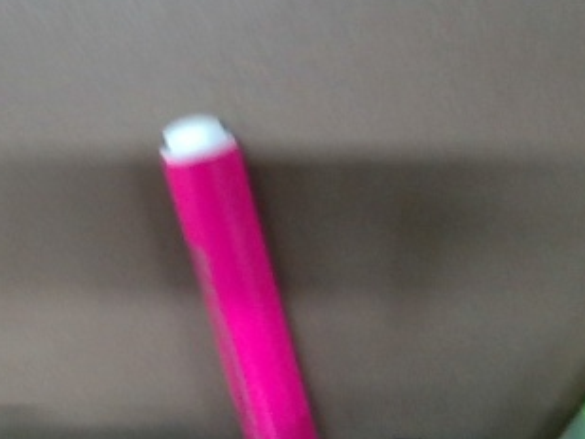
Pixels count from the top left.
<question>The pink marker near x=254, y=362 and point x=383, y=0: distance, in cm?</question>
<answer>7.8</answer>
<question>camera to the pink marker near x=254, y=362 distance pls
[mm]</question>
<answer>154</answer>
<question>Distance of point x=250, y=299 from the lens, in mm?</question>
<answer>150</answer>
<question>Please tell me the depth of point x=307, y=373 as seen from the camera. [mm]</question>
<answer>162</answer>
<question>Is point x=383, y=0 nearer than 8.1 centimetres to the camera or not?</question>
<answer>Nope</answer>
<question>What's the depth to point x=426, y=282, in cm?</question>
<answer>15.9</answer>
